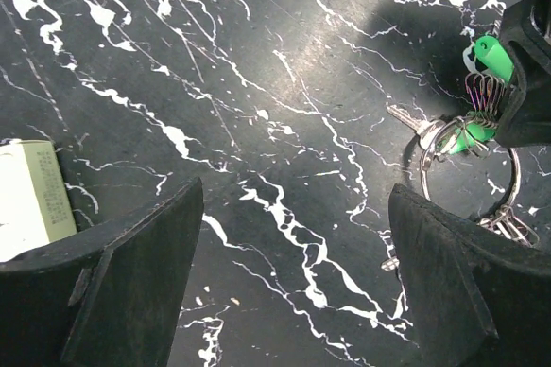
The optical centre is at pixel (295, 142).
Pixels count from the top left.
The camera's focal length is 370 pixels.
How far is the silver key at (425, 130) from the closed-fingertip point along each camera axis (x right, y down, z forward)? Report x, y, z in inches, measured from the fingertips. 3.9, -1.1, 5.1
